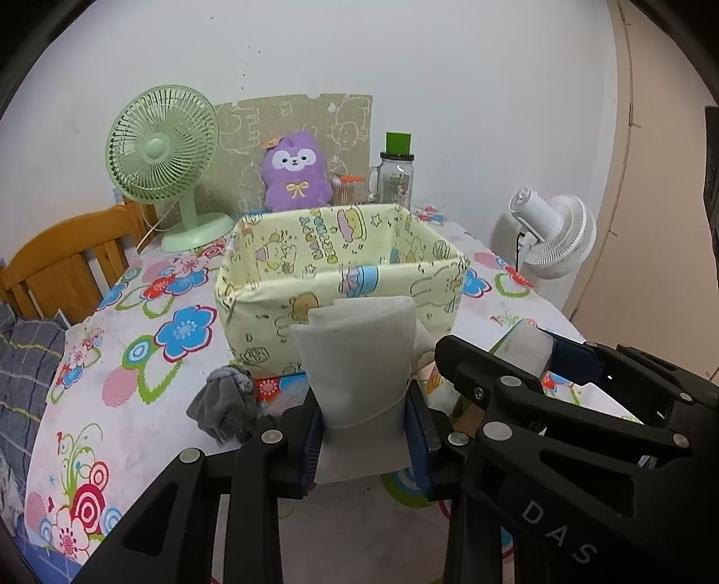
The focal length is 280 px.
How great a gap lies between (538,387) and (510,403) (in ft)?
0.057

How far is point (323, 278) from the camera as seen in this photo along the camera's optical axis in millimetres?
179

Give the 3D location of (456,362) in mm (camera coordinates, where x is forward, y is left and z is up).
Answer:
(106, -38, -20)

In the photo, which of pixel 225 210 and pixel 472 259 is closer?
pixel 472 259

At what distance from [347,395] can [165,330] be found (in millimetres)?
291

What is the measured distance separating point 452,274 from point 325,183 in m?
0.419

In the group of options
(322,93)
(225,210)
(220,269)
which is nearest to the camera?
(220,269)

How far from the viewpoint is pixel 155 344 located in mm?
251

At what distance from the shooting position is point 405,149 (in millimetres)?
484

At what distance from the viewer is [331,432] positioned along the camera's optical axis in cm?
9.6

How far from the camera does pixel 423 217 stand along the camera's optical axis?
578mm

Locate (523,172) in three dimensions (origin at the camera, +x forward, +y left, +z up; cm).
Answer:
(70.3, -52.5, 46.2)

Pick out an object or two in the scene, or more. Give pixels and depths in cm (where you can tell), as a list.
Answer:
- green desk fan [164, 157]: 30.1 cm
- green lid [398, 143]: 47.6 cm
- crumpled grey sock [227, 404]: 16.5 cm
- folded white cloth [360, 360]: 9.3 cm
- yellow cartoon-print fabric box [342, 274]: 18.2 cm
- wooden chair [68, 261]

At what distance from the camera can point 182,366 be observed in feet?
0.764

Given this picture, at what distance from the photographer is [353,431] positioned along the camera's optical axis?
0.317 feet

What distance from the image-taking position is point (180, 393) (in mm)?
208

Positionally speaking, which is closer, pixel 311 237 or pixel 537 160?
pixel 311 237

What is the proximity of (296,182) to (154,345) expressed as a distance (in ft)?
1.286
